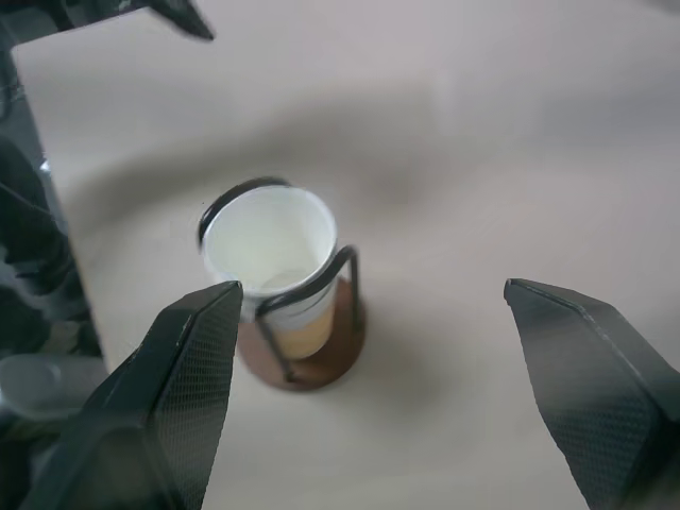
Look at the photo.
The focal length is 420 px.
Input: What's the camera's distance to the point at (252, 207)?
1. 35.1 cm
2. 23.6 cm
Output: 2
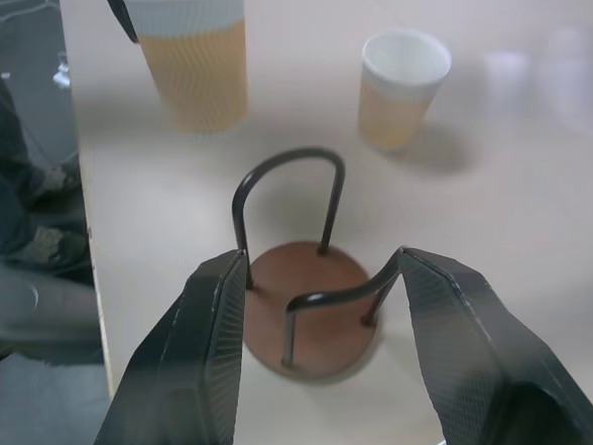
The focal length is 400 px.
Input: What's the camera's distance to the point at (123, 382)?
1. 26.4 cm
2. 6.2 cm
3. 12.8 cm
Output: 2
